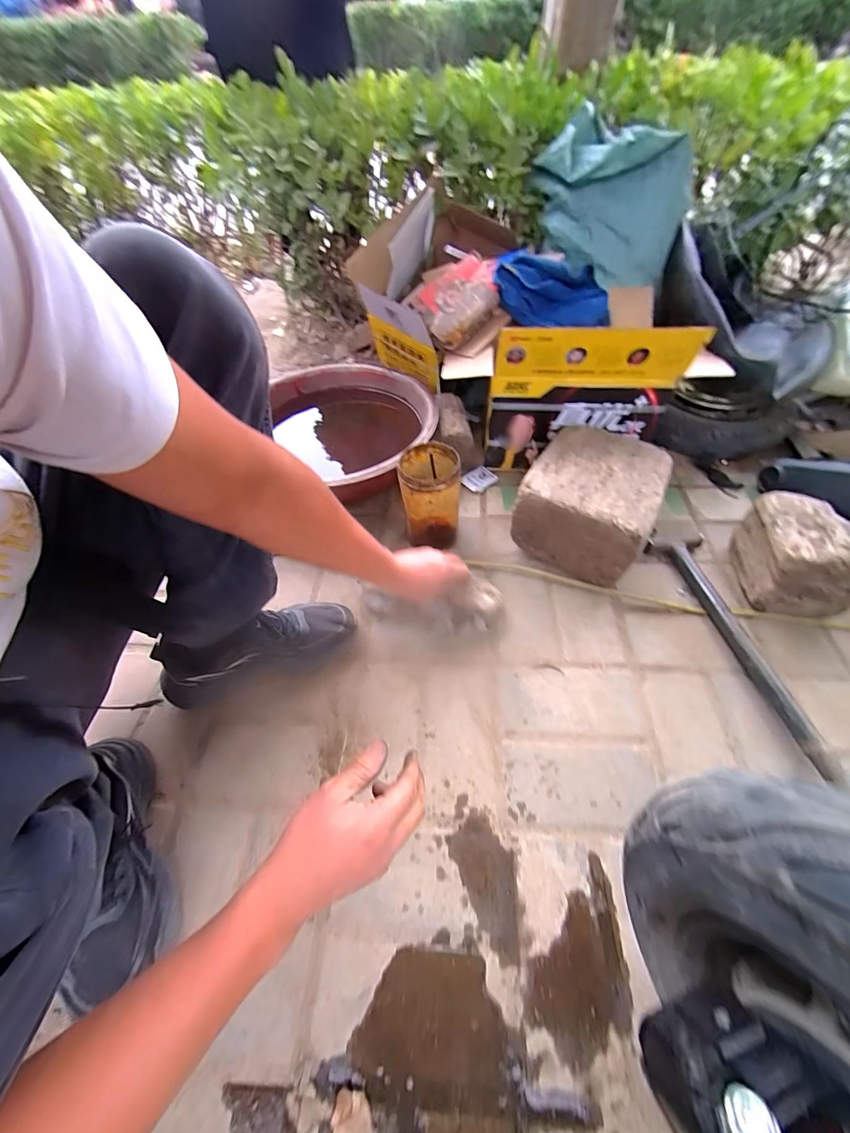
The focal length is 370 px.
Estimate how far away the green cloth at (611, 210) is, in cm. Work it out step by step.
Edge pixels: (595, 107), (596, 280)
True span ≈ 34.3 cm
Span in the image = sqrt((596 - 595)^2 + (280 - 107)^2) = 173 px
Depth = focal length * true span / span in the image = 370 * 34.3 / 173 = 73.4 cm
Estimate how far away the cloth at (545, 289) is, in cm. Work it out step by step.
Edge pixels: (497, 292), (606, 292)
True span ≈ 21.2 cm
Span in the image = 606 - 497 = 109 px
Depth = focal length * true span / span in the image = 370 * 21.2 / 109 = 72.0 cm
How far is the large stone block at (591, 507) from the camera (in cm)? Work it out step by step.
Edge pixels: (618, 434), (568, 576)
True span ≈ 26.0 cm
Span in the image = sqrt((618 - 568)^2 + (576 - 434)^2) = 151 px
Depth = focal length * true span / span in the image = 370 * 26.0 / 151 = 63.7 cm
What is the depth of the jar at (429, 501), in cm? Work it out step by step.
Edge pixels: (429, 441), (429, 547)
True span ≈ 18.4 cm
Span in the image = 547 - 441 = 106 px
Depth = focal length * true span / span in the image = 370 * 18.4 / 106 = 64.2 cm
